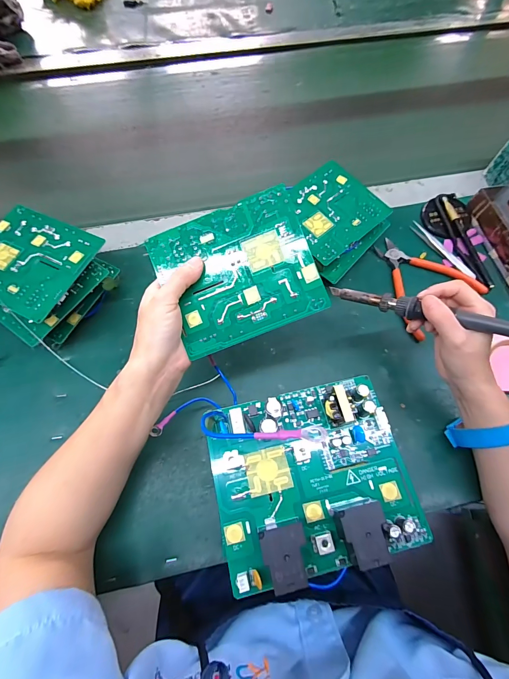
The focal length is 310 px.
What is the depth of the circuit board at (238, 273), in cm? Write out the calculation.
Opposite edges: (158, 281), (300, 225)
Actual size across the view ≈ 13.3 cm
Size in pixels = sqrt((300 - 158)^2 + (281 - 225)^2) = 153 px
Depth = focal length * actual size / size in pixels = 310 * 13.3 / 153 = 26.9 cm
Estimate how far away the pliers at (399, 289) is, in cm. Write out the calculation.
Opposite edges: (373, 247), (487, 291)
Actual size across the view ≈ 16.6 cm
Size in pixels = sqrt((487 - 373)^2 + (291 - 247)^2) = 122 px
Depth = focal length * actual size / size in pixels = 310 * 16.6 / 122 = 42.2 cm
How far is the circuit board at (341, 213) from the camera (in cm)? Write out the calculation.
Opposite edges: (314, 258), (383, 202)
Actual size across the view ≈ 11.9 cm
Size in pixels = sqrt((383 - 314)^2 + (258 - 202)^2) = 89 px
Depth = focal length * actual size / size in pixels = 310 * 11.9 / 89 = 41.4 cm
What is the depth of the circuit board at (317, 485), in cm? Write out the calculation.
Opposite edges: (220, 528), (412, 482)
Actual size across the view ≈ 13.1 cm
Size in pixels = sqrt((412 - 220)^2 + (528 - 482)^2) = 197 px
Depth = focal length * actual size / size in pixels = 310 * 13.1 / 197 = 20.6 cm
